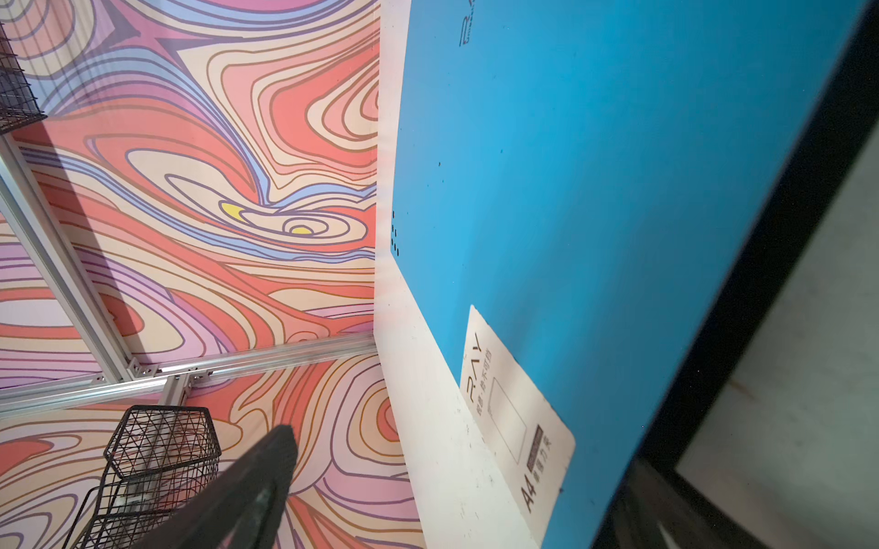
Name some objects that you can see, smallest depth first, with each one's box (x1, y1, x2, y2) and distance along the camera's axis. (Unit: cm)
- aluminium profile frame: [158, 373, 195, 406], 60.5 cm
- aluminium profile frame: [0, 333, 377, 419], 70.8 cm

